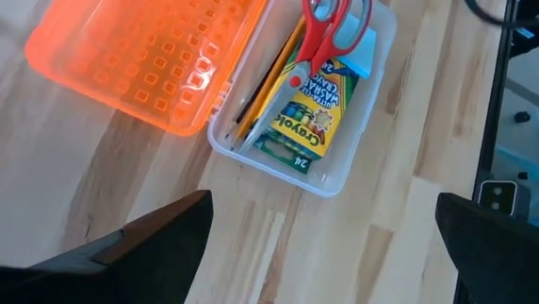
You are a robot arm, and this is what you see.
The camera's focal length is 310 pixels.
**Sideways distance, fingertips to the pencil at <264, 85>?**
Left 4.9 centimetres

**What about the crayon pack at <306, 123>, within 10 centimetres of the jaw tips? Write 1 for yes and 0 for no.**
0

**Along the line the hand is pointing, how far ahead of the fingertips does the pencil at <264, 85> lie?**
20.6 centimetres

